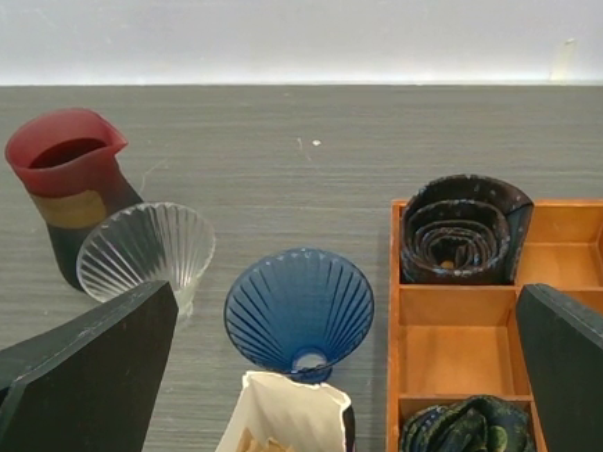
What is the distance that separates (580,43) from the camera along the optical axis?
2.087 ft

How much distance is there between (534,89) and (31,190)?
50.8 cm

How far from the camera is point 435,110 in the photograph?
0.64 metres

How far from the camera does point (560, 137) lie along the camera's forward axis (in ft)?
1.92

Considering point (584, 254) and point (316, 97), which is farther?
point (316, 97)

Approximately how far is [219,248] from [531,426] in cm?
29.7

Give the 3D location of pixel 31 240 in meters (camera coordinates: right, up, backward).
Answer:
(-0.244, -0.013, -0.567)

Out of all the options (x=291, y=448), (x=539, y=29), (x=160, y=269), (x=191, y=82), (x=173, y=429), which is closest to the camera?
(x=291, y=448)

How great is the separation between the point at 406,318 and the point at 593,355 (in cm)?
34.3

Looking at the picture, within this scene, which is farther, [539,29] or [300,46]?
[300,46]

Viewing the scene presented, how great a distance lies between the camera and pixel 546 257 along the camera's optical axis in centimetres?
47.6

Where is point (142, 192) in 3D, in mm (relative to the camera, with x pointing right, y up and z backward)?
(-152, 33, -594)

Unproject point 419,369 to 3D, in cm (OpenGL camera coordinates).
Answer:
(8.5, -10.3, -42.4)

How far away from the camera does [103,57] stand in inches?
29.07

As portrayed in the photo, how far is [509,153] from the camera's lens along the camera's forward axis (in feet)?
1.90

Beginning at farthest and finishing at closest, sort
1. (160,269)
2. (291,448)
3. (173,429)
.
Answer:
1. (160,269)
2. (173,429)
3. (291,448)

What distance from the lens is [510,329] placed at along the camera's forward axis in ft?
1.39

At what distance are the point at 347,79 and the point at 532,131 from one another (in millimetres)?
228

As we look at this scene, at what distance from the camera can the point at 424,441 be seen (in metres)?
0.33

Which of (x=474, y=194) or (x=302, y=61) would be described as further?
(x=302, y=61)

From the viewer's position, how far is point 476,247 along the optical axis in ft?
1.47

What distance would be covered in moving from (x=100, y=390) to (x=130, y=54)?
0.68 m

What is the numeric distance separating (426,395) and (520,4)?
45.3 cm
